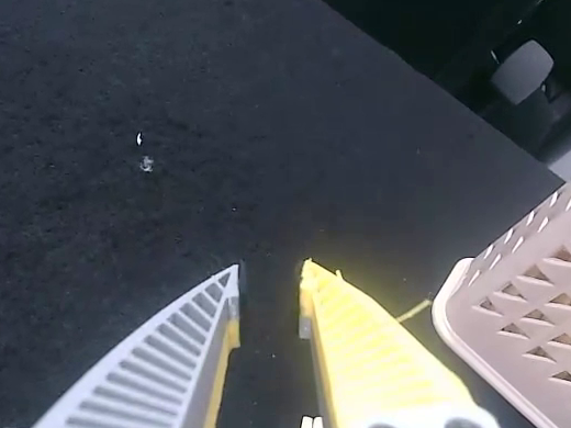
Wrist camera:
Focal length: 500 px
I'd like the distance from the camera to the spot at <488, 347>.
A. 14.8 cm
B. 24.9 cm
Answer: B
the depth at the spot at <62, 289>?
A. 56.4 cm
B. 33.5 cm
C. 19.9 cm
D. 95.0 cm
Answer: C
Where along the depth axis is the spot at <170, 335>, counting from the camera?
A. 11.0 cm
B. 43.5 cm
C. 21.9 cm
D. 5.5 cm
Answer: A
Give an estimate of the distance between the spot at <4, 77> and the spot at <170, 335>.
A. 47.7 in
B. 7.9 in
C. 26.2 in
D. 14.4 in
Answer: B
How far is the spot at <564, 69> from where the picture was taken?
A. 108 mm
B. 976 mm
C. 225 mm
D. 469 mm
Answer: B
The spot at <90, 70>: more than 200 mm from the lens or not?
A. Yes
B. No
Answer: A
